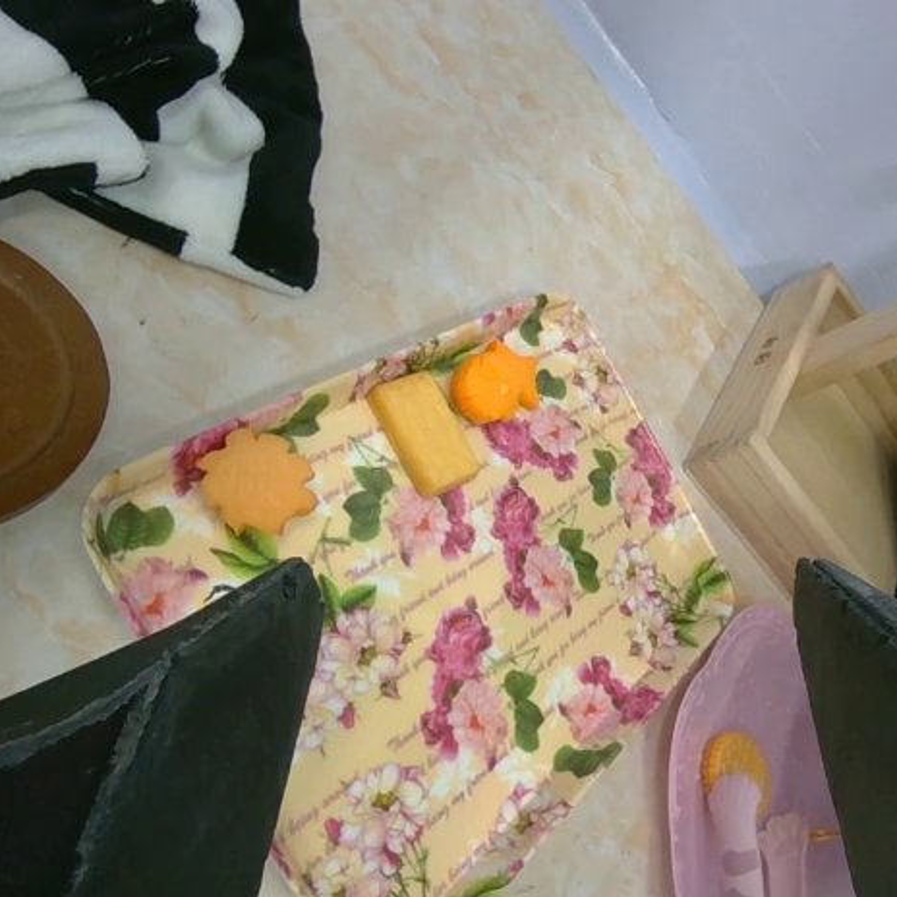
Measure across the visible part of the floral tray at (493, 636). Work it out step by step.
True size ≈ 21.6 cm
Opposite edges: (307, 388), (563, 814)
Size in pixels = √((563 - 307)² + (814 - 388)²) = 497 px
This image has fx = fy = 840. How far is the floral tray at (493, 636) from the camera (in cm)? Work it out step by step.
Depth = focal length · true size / size in pixels = 840 · 21.6 / 497 = 36.5 cm
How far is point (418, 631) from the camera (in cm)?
35.9
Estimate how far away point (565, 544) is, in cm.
43.2
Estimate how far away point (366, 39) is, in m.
0.462
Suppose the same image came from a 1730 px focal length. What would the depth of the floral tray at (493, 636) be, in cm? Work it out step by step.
Depth = focal length · true size / size in pixels = 1730 · 21.6 / 497 = 75.2 cm
